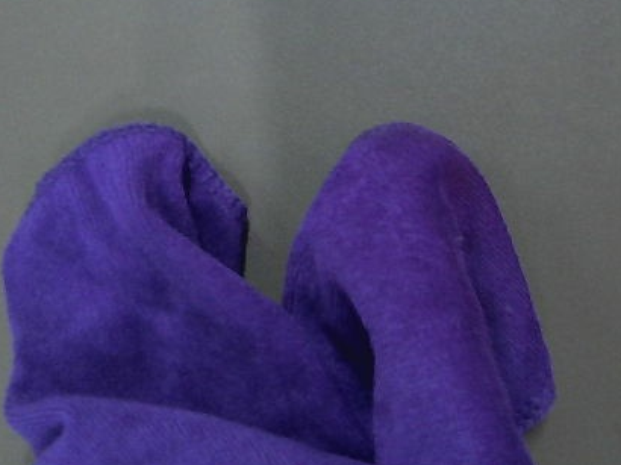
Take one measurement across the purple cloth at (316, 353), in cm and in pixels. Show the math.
Actual size ≈ 14.5 cm
Edges: (15, 353), (546, 353)
Apparent size = 546 - 15 = 531 px
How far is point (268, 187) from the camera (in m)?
0.200
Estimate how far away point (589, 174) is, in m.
0.192
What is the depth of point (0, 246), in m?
0.208
